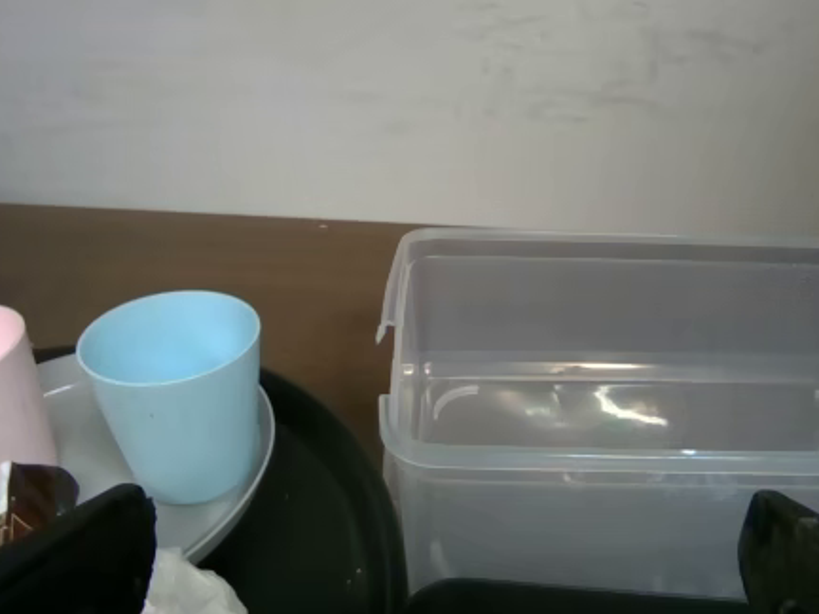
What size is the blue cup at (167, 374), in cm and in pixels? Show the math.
Real span ≈ 9.9 cm
Edge pixels: (167, 292), (167, 503)
Span in pixels = 503 − 292 = 211 px
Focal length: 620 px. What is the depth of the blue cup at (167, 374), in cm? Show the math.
Depth = focal length × real span / span in pixels = 620 × 9.9 / 211 = 29.1 cm
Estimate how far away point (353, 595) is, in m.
0.26
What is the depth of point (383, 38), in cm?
54.4
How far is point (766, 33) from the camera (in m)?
0.52
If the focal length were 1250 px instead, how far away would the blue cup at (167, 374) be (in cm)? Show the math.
Depth = focal length × real span / span in pixels = 1250 × 9.9 / 211 = 58.6 cm
